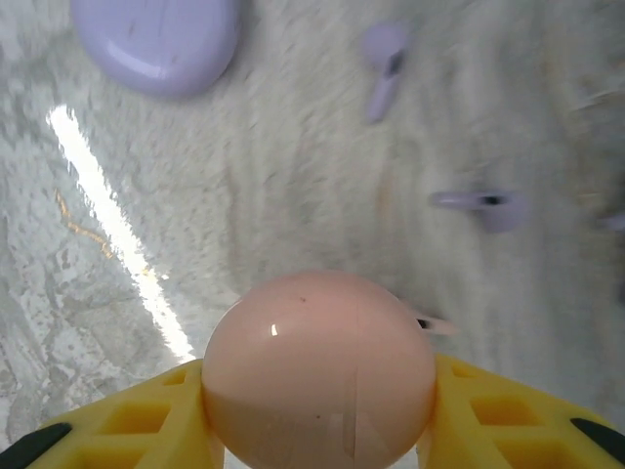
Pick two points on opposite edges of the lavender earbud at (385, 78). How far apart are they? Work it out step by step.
True size ≈ 3.2 cm
Opposite edges: (385, 22), (385, 113)
Size in the image = 113 - 22 = 91 px
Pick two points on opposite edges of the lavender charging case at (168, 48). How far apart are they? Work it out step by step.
True size ≈ 4.5 cm
Opposite edges: (86, 48), (234, 48)
Size in the image = 234 - 86 = 148 px
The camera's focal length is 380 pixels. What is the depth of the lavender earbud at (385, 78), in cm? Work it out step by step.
Distance = focal length · true size / size in the image = 380 · 3.2 / 91 = 13.4 cm
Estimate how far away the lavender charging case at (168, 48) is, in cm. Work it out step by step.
Distance = focal length · true size / size in the image = 380 · 4.5 / 148 = 11.6 cm
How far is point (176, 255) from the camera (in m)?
0.140
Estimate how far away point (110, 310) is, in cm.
14.0
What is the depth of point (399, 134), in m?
0.142
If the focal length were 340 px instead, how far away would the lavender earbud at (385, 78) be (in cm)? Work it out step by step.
Distance = focal length · true size / size in the image = 340 · 3.2 / 91 = 12.0 cm
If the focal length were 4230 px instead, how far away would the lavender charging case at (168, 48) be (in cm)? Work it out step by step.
Distance = focal length · true size / size in the image = 4230 · 4.5 / 148 = 128.6 cm
